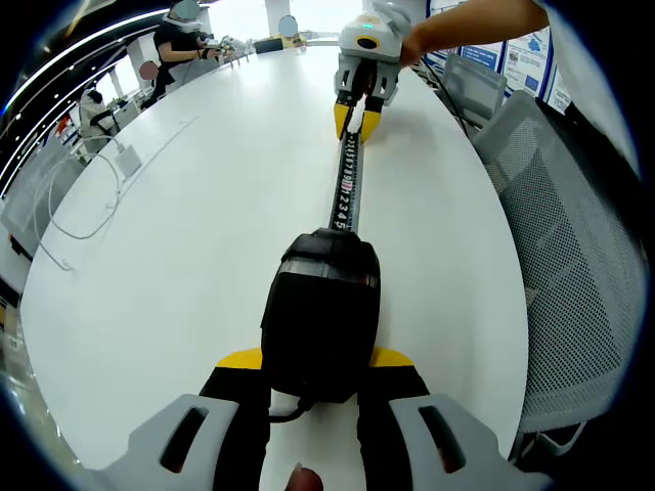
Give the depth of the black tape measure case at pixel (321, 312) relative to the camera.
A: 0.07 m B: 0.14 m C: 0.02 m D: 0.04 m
A

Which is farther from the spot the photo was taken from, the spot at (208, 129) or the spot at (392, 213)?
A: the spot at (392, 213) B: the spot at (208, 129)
B

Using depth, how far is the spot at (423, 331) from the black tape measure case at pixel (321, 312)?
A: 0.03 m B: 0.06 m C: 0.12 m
C

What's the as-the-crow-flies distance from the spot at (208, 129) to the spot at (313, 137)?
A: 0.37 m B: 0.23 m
B

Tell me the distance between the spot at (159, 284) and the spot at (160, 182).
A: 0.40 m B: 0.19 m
B

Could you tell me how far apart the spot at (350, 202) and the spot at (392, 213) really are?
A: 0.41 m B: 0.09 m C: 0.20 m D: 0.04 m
D

